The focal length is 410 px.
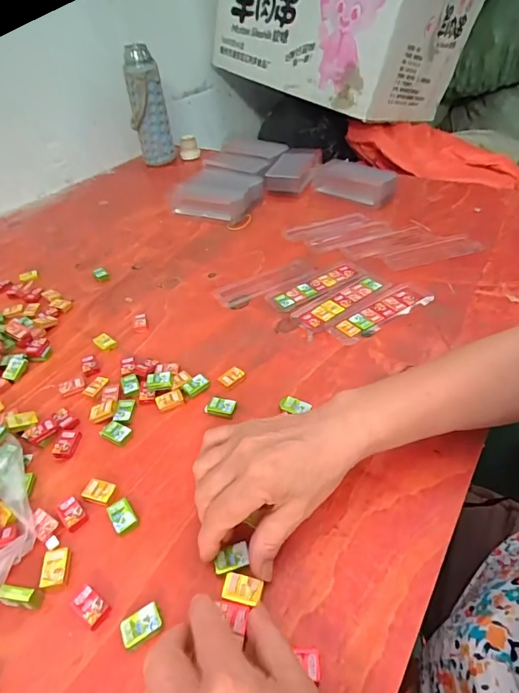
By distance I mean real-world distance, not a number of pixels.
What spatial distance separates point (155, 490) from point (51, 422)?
0.128 metres

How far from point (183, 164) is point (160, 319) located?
555 mm

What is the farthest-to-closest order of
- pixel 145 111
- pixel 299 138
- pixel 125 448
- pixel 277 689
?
pixel 299 138, pixel 145 111, pixel 125 448, pixel 277 689

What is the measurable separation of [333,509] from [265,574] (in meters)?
0.074

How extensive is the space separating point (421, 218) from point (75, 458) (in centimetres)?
58.0

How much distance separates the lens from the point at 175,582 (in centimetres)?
28.5

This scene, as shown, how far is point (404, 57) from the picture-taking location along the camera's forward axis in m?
0.804

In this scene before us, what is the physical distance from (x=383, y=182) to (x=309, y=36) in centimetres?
43.1

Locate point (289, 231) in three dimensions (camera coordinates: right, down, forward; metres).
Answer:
(0.047, -0.180, 0.640)

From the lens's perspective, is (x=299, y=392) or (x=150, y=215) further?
(x=150, y=215)

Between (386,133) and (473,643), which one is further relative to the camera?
(386,133)

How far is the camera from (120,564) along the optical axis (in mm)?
299

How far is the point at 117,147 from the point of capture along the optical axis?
93.4cm

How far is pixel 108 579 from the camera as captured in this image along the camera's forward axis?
11.51 inches

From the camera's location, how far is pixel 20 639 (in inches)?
10.61

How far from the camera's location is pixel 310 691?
203 mm

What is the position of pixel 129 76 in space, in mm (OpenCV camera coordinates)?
(-249, -516, 780)

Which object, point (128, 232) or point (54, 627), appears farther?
point (128, 232)

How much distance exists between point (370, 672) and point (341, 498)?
0.359 feet

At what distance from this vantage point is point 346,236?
23.74 inches

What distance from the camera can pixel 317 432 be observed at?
0.937 feet

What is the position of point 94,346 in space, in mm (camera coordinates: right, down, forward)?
(-193, 0, 478)

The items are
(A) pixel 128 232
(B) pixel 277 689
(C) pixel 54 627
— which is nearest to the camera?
(B) pixel 277 689
